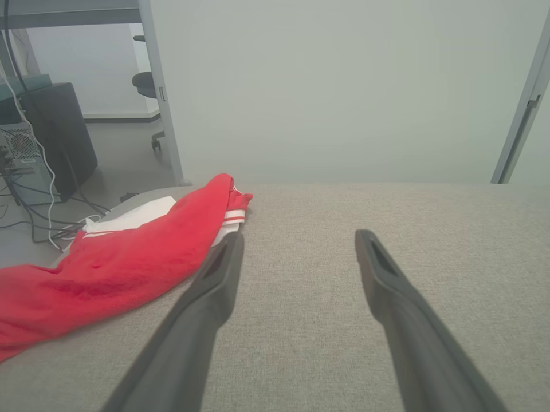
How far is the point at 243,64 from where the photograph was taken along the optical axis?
2.428 ft

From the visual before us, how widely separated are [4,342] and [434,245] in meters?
0.453

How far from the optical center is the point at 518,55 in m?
0.664

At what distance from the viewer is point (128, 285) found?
10.93 inches

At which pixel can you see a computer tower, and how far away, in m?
(44, 139), 1.261 m

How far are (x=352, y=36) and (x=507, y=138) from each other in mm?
546

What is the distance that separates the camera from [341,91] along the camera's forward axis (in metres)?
0.748

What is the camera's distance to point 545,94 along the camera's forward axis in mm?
698

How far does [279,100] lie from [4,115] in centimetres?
111.4

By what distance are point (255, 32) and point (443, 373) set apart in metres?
0.799

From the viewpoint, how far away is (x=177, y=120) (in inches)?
32.52

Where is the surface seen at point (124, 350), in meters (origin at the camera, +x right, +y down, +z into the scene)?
(-0.132, 0.126, 0.250)

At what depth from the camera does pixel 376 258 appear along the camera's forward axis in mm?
87

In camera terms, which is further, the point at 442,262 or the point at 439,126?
the point at 439,126

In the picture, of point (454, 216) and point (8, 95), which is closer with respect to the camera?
point (454, 216)

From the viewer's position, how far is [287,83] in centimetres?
75.1

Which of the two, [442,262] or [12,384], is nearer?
[12,384]

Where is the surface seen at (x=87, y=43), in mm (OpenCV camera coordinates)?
(-1575, -1366, 2513)
